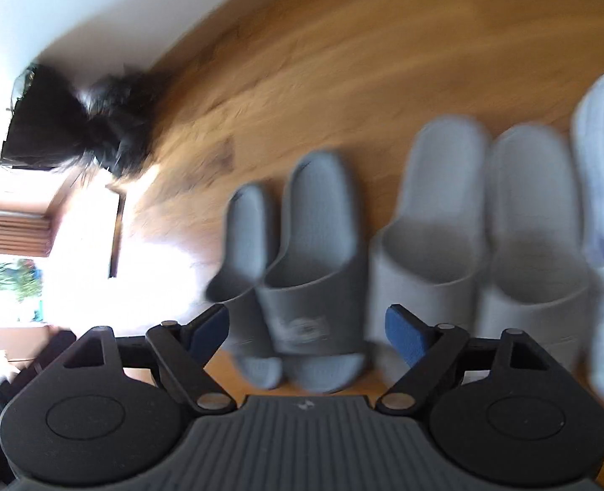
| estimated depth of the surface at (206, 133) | 16.9 inches |
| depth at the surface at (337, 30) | 11.5 inches |
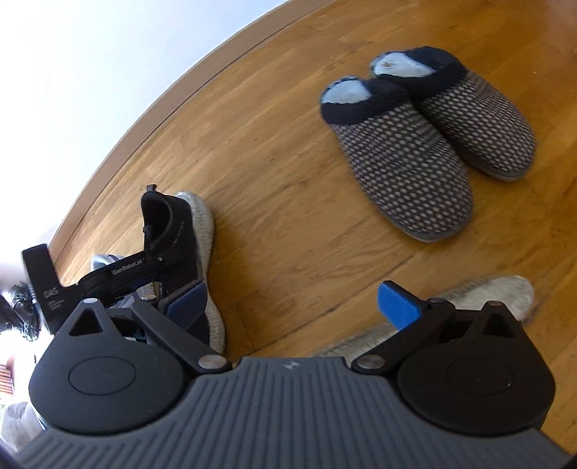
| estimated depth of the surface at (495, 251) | 8.2 inches |
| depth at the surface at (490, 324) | 2.8 inches |
